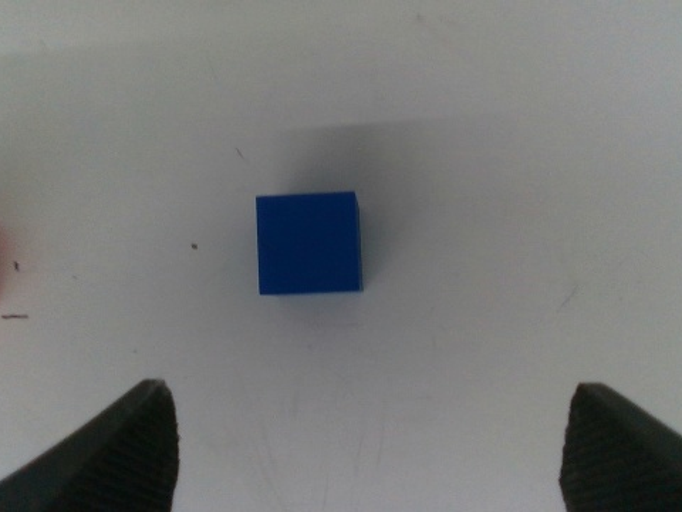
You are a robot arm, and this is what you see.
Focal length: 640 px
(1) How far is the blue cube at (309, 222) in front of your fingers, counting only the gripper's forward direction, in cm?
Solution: around 20 cm
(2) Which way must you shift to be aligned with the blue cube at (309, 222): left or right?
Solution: left
